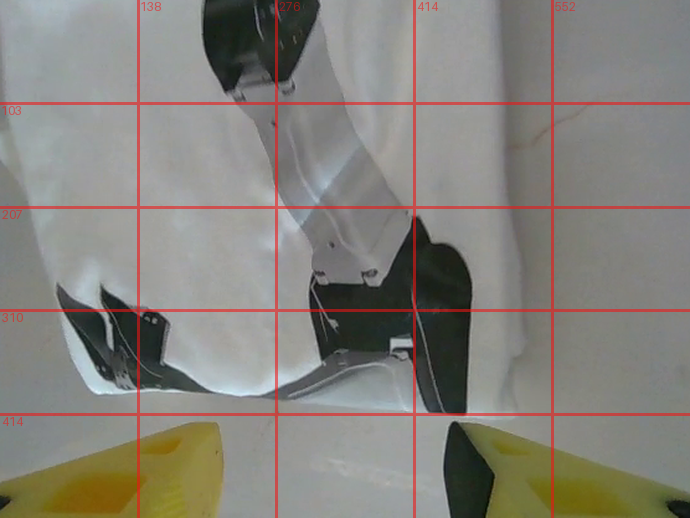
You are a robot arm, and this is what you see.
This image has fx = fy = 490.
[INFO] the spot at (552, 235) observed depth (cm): 18.7
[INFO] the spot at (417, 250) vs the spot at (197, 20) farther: spot at (197, 20)
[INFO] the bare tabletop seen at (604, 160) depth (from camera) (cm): 17.7
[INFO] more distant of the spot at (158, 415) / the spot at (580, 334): spot at (158, 415)
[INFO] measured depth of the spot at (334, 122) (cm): 18.8
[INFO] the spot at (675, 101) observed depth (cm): 16.6
